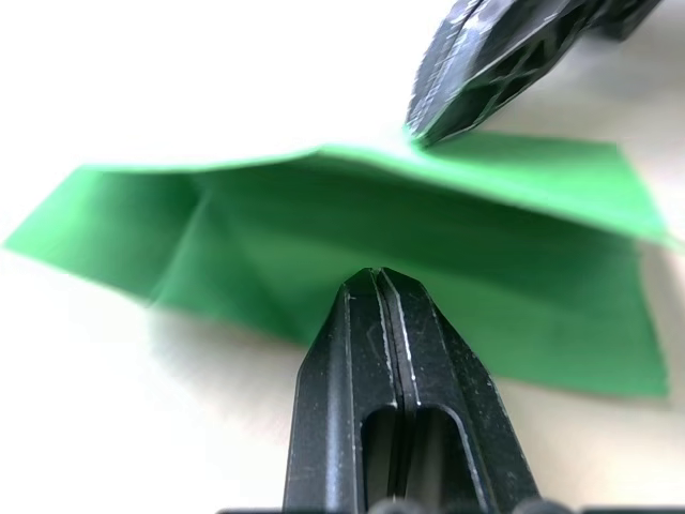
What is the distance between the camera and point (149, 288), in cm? 9.7
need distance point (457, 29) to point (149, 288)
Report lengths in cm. 9.8
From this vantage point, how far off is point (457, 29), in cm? 10.5
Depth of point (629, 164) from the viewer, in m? 0.116
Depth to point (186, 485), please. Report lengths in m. 0.083
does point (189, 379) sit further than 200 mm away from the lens No
